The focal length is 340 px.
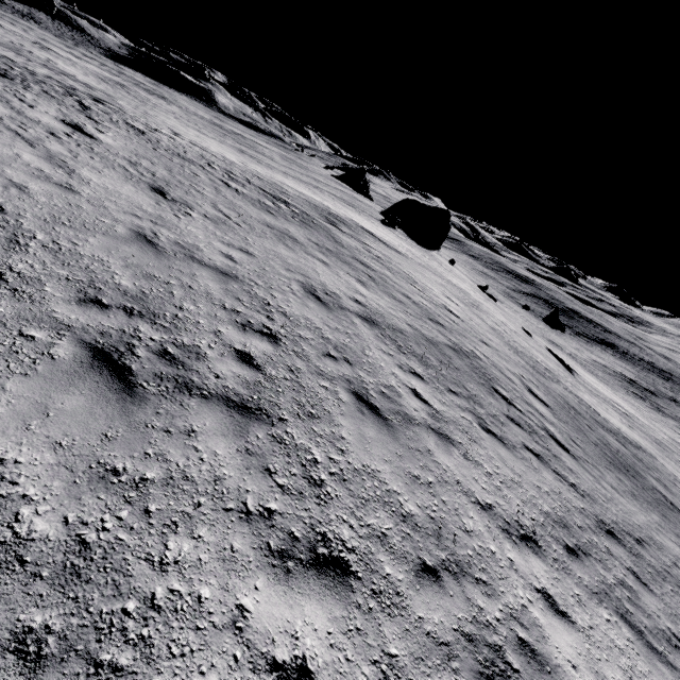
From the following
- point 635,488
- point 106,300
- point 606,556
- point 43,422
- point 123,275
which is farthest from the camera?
point 635,488

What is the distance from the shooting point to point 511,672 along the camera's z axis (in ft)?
12.0

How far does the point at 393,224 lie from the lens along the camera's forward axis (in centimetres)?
4441

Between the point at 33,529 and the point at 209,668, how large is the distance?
174 centimetres

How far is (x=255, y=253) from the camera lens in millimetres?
10047

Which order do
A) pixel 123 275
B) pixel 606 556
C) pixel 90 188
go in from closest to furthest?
pixel 123 275
pixel 606 556
pixel 90 188

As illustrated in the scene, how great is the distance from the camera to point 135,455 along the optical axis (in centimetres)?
353

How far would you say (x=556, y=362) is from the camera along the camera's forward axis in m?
27.9

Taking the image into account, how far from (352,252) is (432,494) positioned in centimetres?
1344

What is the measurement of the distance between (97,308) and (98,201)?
4.40 metres

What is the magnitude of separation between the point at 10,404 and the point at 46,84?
21705 millimetres

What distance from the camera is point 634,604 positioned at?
20.7 ft

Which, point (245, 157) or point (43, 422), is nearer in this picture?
point (43, 422)

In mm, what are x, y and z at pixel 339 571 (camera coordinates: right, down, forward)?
(-6, 2449, 3604)

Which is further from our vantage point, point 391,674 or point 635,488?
point 635,488

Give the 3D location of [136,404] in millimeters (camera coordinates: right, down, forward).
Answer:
(-2401, 758, 4012)

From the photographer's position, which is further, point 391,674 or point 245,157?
point 245,157

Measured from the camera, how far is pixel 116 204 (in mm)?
8133

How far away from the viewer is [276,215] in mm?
15531

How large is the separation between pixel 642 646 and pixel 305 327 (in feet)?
26.1

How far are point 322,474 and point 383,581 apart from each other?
4.49 ft

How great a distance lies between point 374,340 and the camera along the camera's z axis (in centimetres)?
905

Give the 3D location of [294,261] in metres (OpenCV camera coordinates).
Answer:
(-1.49, -2.58, 11.22)
